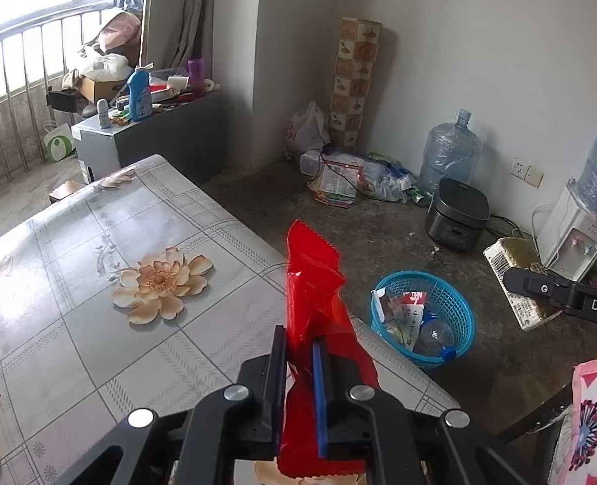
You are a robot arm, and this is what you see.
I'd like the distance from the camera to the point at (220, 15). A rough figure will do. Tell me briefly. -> Roughly 1.1 metres.
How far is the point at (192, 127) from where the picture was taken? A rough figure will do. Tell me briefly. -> Maybe 1.1 metres.
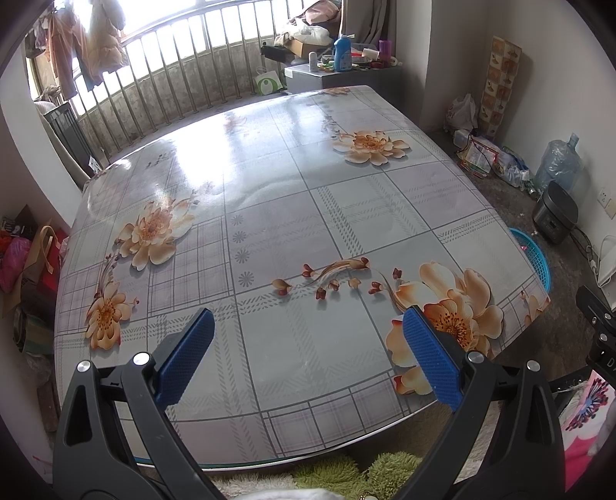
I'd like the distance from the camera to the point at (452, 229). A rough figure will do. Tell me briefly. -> Roughly 0.2 metres.
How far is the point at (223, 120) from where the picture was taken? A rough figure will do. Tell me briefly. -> Maybe 0.4 metres.
